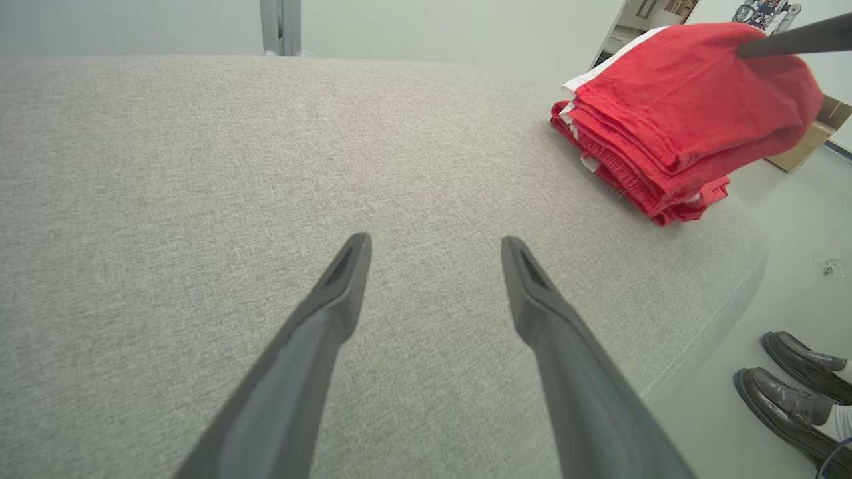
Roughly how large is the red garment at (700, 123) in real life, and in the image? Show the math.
True size ≈ 14.4 cm
Edges: (640, 42), (735, 169)
Size in pixels = √((735 - 640)² + (169 - 42)²) = 159 px
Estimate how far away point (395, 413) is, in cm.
14.4
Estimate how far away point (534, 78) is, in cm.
54.1
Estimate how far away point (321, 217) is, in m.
0.197
